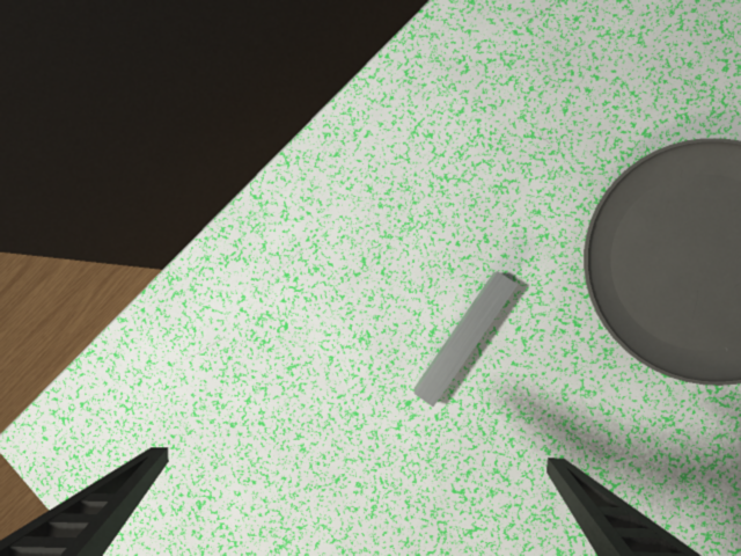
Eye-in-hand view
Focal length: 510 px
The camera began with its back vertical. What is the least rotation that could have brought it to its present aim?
84°

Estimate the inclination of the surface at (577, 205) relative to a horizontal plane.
0°

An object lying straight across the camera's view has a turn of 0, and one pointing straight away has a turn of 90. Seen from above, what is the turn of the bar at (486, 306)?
56°

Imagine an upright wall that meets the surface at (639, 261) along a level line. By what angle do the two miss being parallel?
90°

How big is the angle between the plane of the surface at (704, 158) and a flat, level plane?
20°

